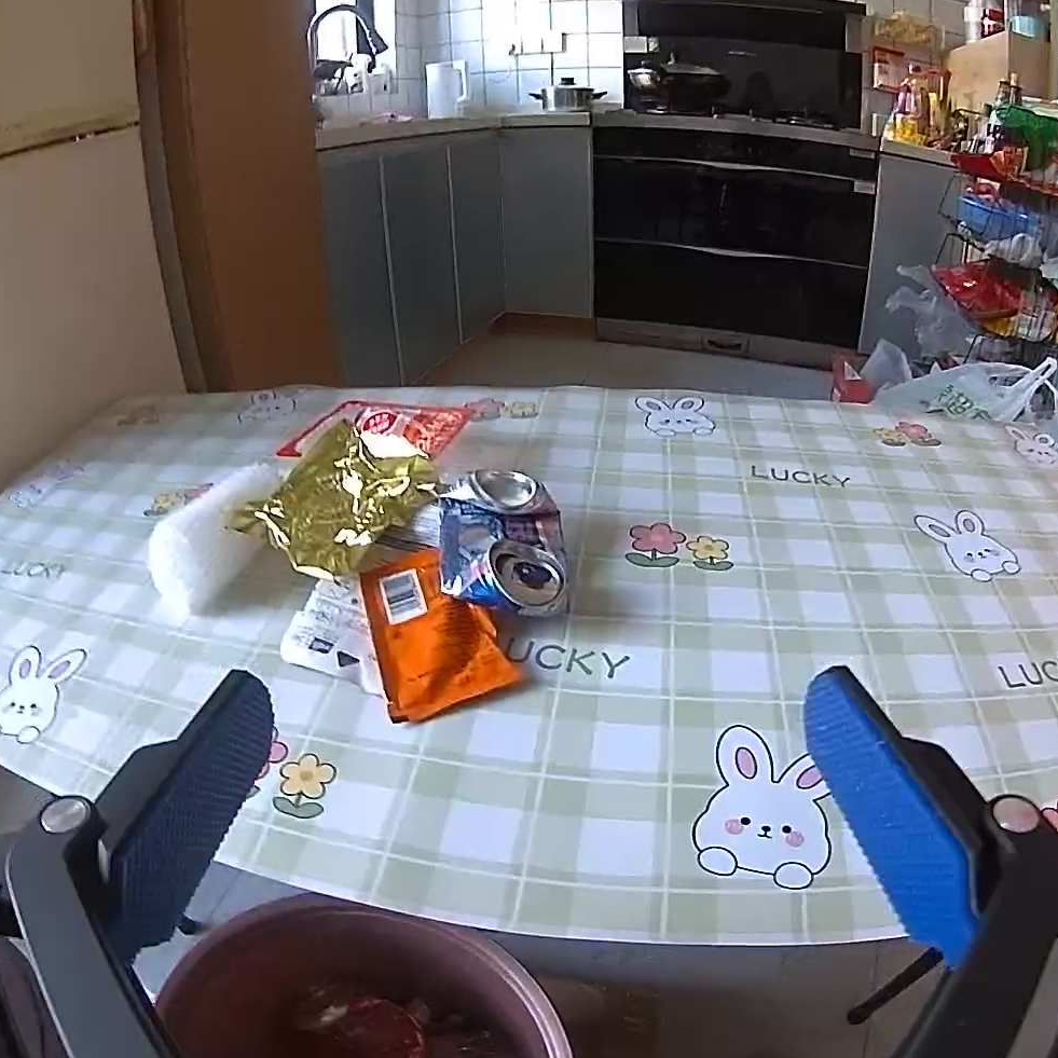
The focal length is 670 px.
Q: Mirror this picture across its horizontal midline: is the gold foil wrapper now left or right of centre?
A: left
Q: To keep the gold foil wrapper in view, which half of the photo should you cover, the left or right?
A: right
